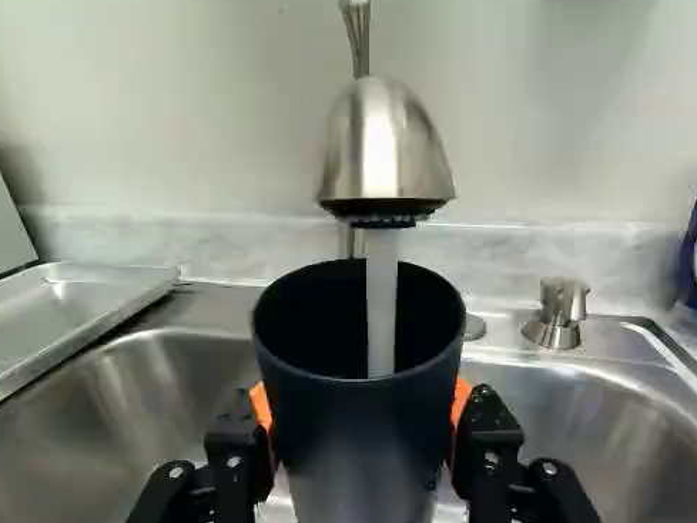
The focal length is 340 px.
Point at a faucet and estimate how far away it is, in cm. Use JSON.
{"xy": [553, 328], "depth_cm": 32.6}
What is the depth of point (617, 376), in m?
0.292
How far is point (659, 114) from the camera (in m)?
0.331
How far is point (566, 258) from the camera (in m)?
0.384
